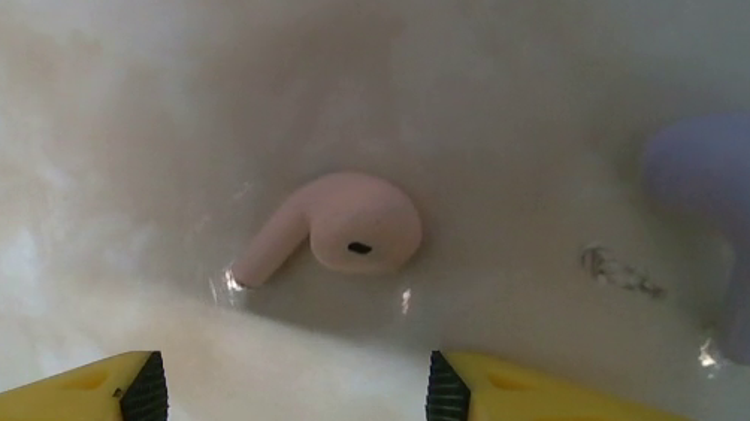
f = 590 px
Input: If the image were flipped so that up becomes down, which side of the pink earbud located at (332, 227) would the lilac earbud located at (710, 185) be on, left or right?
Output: right
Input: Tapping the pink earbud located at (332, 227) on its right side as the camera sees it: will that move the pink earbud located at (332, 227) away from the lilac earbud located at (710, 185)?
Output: yes
